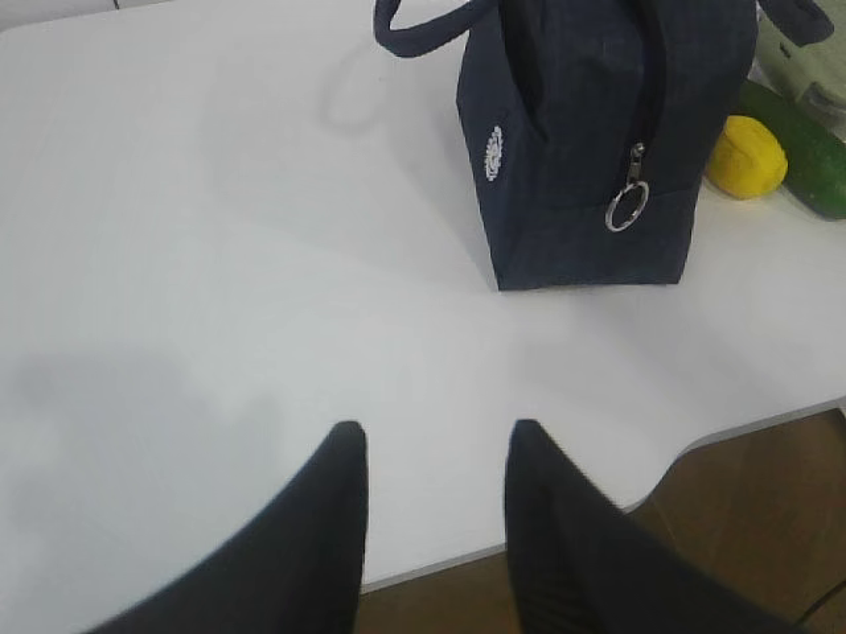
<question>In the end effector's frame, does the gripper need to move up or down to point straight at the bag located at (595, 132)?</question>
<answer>Up</answer>
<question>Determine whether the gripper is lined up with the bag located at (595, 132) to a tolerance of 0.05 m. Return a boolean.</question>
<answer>False</answer>
